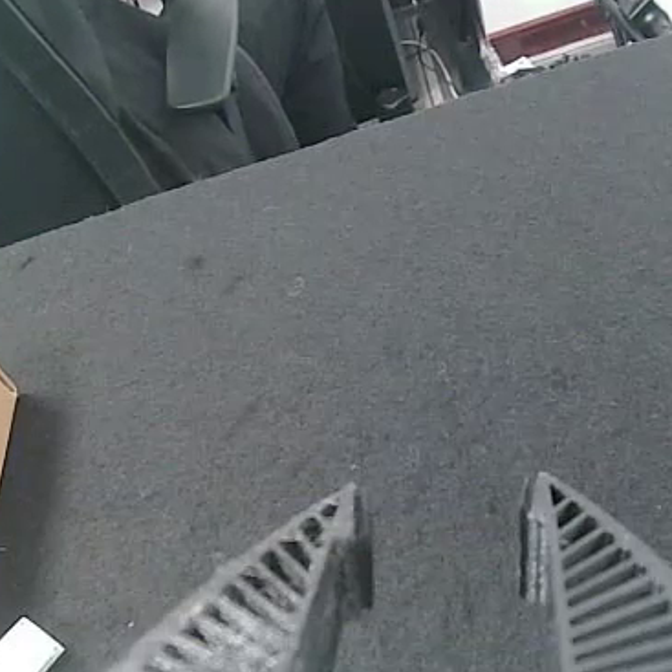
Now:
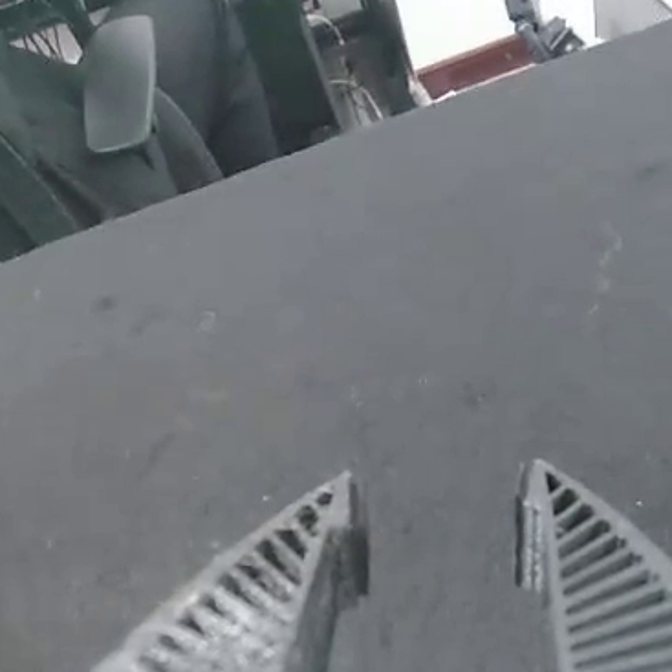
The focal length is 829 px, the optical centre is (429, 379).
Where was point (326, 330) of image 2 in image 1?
[415, 303]
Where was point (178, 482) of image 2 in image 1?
[267, 444]
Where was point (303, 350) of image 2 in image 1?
[391, 322]
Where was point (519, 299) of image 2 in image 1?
[611, 284]
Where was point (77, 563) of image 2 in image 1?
[170, 515]
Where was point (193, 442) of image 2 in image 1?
[282, 406]
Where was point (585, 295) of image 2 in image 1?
out of view
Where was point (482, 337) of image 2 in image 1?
[572, 321]
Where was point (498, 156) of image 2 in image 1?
[594, 136]
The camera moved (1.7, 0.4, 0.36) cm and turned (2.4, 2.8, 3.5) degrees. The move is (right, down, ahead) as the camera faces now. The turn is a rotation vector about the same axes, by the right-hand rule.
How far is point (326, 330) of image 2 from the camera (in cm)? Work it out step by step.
In image 1: (415, 303)
Lens distortion: small
Corrected for the turn = (415, 303) rotated by (-2.4, -2.8, -3.5) degrees = (371, 340)
Disparity in x = 371 - 326 = 45 px
Pixels from centre = 371 - 429 = -58 px
Depth = (focal length * move right - pixels from centre * move ahead) / disparity = (829 * 1.7 - (-58) * 0.36) / 45 = (1409.3 - (-20.88)) / 45 = 1430.18 / 45 = 31.8 cm
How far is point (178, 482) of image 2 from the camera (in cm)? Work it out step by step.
In image 1: (267, 444)
Lens distortion: small
Corrected for the turn = (267, 444) rotated by (-2.4, -2.8, -3.5) degrees = (229, 491)
Disparity in x = 229 - 178 = 51 px
Pixels from centre = 229 - 429 = -200 px
Depth = (focal length * move right - pixels from centre * move ahead) / disparity = (829 * 1.7 - (-200) * 0.36) / 51 = (1409.3 - (-72)) / 51 = 1481.3 / 51 = 29.0 cm
